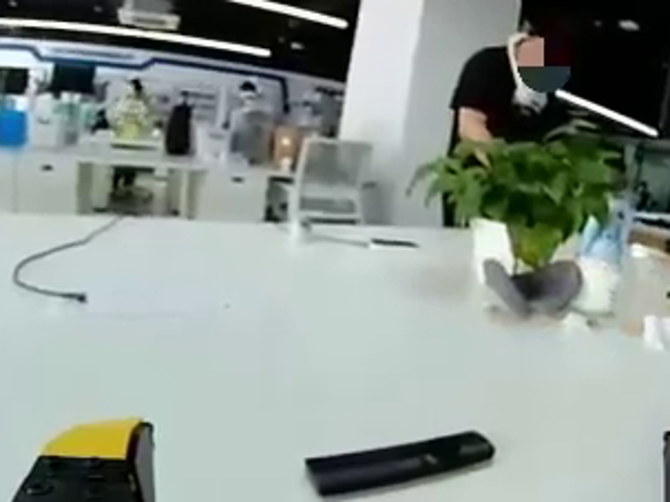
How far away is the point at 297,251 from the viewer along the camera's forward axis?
990 millimetres

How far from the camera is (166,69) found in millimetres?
4880

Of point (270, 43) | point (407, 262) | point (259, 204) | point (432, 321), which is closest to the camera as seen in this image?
point (432, 321)

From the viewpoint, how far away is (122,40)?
4.94 meters

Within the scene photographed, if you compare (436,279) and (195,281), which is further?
(436,279)

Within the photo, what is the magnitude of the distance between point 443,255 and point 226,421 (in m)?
0.81

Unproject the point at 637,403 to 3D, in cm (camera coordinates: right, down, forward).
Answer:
(32.4, 18.0, 42.1)

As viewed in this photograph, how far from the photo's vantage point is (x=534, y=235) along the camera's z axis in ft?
2.45

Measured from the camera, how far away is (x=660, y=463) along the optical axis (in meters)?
0.31

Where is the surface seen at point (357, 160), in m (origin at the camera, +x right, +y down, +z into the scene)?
(0.132, -0.557, 2.864)

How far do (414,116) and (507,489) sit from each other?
2.86m

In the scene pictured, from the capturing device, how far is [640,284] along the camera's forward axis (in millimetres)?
617

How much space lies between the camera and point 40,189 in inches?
82.85

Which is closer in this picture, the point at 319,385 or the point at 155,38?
the point at 319,385

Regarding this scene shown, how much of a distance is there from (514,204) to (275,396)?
0.52 meters

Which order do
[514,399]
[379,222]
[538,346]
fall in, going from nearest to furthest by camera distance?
[514,399]
[538,346]
[379,222]

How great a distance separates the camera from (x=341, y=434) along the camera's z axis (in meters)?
0.38

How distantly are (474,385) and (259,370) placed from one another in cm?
22.7

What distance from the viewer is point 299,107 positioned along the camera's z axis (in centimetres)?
489.9

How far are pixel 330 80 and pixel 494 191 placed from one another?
4.63 meters

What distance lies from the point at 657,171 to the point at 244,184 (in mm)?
5328

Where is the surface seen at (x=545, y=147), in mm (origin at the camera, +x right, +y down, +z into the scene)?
(369, -182, 754)
